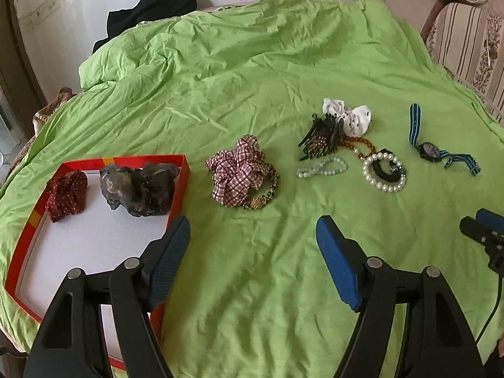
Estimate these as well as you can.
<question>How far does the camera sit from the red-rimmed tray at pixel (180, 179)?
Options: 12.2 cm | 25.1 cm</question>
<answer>25.1 cm</answer>
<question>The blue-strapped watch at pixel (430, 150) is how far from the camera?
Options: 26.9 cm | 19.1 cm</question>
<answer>26.9 cm</answer>
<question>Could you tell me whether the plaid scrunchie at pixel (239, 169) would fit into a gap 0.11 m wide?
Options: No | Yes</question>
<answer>Yes</answer>
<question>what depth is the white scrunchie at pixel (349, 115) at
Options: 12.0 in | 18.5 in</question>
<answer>12.0 in</answer>
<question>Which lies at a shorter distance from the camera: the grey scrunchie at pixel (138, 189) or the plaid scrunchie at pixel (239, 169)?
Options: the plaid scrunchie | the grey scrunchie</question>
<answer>the grey scrunchie</answer>
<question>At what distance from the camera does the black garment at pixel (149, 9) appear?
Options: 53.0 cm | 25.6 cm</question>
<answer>53.0 cm</answer>
